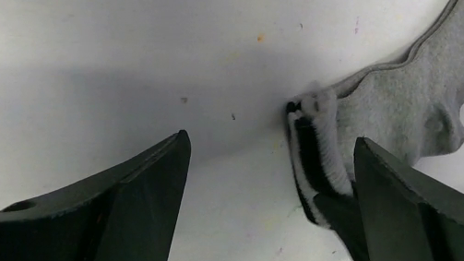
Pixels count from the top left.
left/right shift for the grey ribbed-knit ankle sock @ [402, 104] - Right: 80 mm.
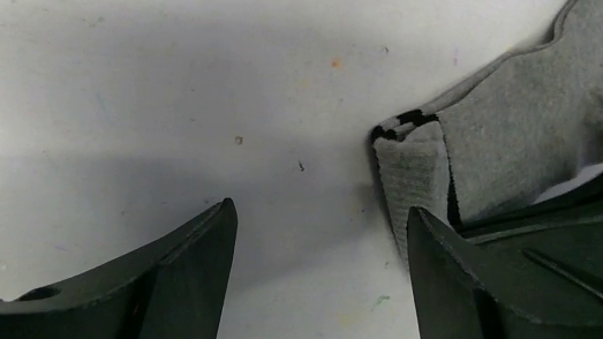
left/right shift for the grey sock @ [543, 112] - Right: 105 mm.
